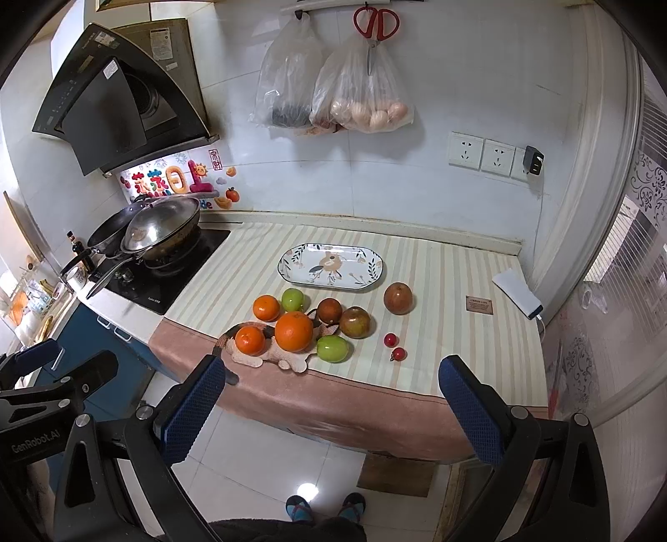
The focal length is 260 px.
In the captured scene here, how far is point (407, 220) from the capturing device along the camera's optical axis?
0.74m

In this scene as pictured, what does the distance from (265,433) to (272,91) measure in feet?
4.33

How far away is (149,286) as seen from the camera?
71.4cm

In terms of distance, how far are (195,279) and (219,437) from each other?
0.87 m

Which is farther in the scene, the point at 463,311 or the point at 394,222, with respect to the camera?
the point at 394,222

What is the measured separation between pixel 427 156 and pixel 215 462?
151.3 centimetres

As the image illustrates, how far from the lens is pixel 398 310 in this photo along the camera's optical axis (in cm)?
54.6

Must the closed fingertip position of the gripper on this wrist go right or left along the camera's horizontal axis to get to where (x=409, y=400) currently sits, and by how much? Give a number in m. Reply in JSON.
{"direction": "right", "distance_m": 0.142}

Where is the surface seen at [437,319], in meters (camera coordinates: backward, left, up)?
(-0.547, -0.238, -0.083)

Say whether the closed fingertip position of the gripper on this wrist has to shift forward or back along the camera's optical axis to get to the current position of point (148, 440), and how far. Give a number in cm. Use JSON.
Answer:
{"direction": "back", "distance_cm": 7.6}

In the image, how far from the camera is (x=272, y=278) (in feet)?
2.26

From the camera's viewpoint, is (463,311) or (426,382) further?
(463,311)

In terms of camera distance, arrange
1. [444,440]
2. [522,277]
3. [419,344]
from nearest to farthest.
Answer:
1. [444,440]
2. [419,344]
3. [522,277]

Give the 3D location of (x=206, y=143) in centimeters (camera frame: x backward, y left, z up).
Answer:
(-61.2, 37.0, 40.9)

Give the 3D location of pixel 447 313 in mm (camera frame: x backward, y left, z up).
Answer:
(-555, -269, -70)

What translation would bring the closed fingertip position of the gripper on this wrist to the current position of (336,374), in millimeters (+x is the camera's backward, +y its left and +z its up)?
(-354, -7, -141)

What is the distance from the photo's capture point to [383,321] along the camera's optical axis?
1.837 ft

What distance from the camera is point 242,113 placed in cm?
60.5

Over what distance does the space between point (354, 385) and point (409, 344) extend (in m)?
0.15

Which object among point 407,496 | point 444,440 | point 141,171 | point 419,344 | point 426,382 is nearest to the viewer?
point 444,440

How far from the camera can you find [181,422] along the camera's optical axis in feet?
0.23

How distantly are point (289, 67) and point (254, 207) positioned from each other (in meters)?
0.54

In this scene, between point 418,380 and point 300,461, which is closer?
point 418,380

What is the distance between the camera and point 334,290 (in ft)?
2.09

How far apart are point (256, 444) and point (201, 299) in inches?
32.22

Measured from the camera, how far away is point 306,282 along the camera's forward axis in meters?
0.65

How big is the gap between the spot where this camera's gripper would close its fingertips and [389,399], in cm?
36.7
